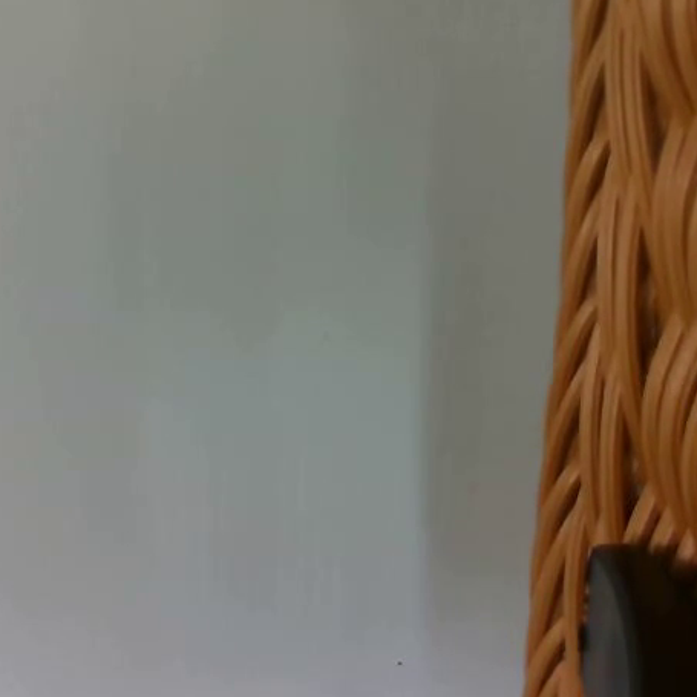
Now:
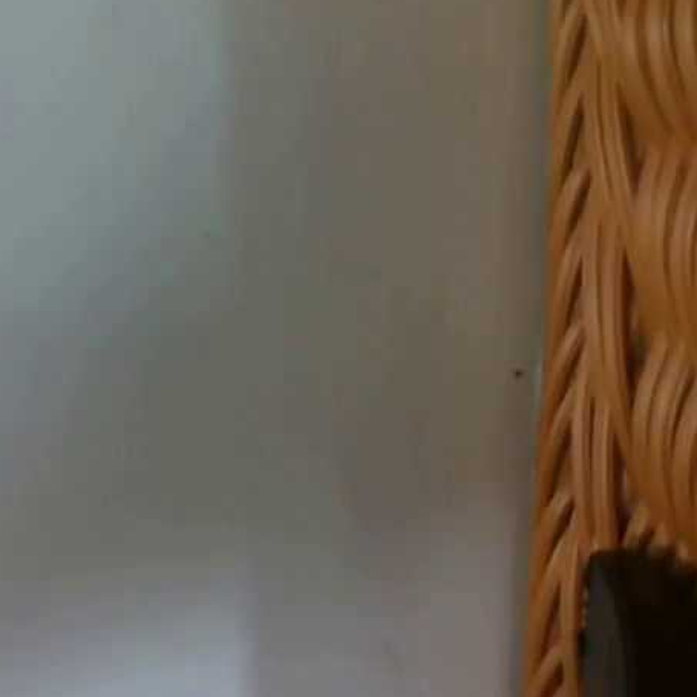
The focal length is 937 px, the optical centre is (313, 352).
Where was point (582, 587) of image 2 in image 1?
on the gripper
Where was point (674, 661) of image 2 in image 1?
on the gripper
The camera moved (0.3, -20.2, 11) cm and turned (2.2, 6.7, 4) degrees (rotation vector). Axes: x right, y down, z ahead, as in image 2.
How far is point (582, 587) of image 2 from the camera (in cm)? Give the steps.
Same point in image 1: it moves with the camera, so can't triangulate
Estimated depth: about 13.6 cm
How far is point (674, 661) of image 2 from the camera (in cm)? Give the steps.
Same point in image 1: it moves with the camera, so can't triangulate
Estimated depth: about 11.3 cm
